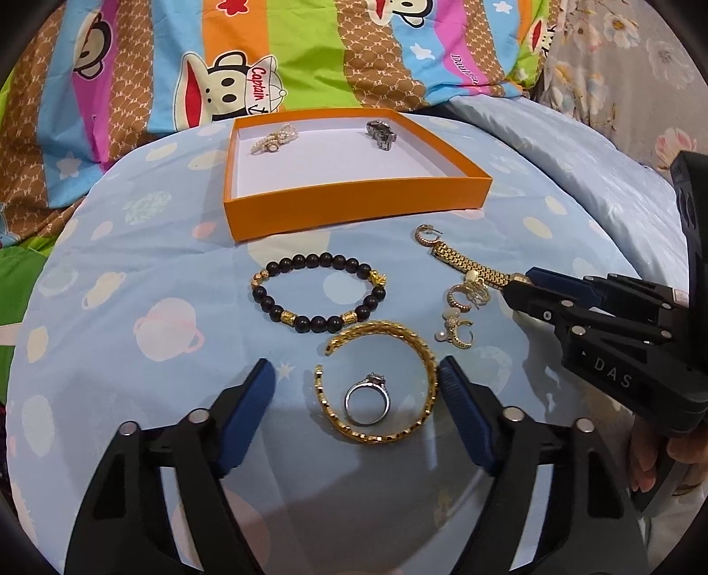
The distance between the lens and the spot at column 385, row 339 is 13.3 cm.
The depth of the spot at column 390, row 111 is 30.9 cm.
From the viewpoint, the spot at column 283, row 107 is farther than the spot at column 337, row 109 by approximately 11.0 cm.
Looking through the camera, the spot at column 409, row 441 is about 10.3 cm away.
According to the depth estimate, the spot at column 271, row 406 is 10.9 cm from the camera.
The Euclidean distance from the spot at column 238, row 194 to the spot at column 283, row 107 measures 32.1 cm.
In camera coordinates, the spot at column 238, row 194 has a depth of 20.0 cm.
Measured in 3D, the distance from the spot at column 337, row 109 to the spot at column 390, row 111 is 7.2 cm.
